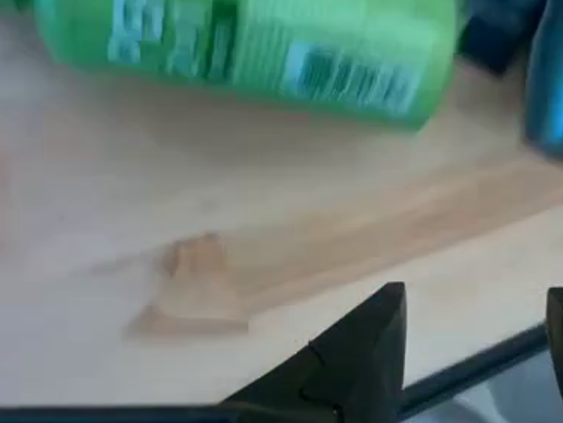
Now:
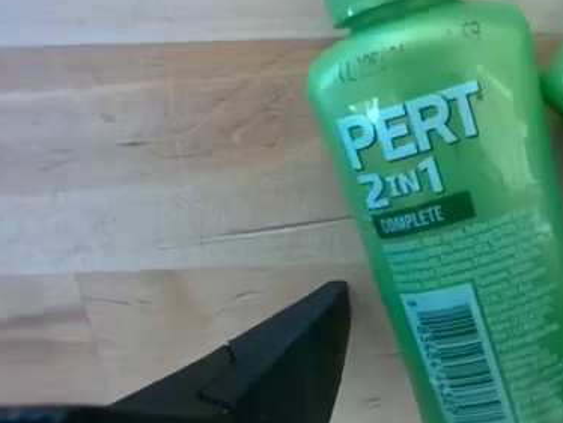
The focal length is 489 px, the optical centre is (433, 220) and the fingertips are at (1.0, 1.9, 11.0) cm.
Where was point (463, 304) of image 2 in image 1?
[306, 54]
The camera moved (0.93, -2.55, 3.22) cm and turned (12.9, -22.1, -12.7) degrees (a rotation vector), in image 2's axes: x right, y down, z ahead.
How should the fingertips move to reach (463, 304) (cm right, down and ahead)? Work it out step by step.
In image 1: (306, 54)
Lens distortion: small
Without the rotation = (306, 54) rotated by (-12.9, 22.1, 12.7) degrees = (524, 170)
Disparity in y = 170 - 304 = -134 px
Pixels from centre = 170 - 220 = -50 px
Depth = (focal length · move down - pixels from centre · move ahead) / disparity = (489 · (-2.55) - (-50) · 3.22) / (-134) = (-1246.95 - (-161)) / (-134) = -1085.95 / (-134) = 8.1 cm
Right of the camera = (x - centre x) · depth / focal length = (463 - 433) · 8.1 / 489 = 0.5 cm
Down from the camera = (y - centre y) · depth / focal length = (304 - 220) · 8.1 / 489 = 1.4 cm
From the fingertips = (right, down, depth) - fingertips = (0.5, 1.4, 8.1) - (1.0, 1.9, 11.0) = (-0.5, -0.5, -2.9) cm
Would the fingertips close on that exact spot? maybe
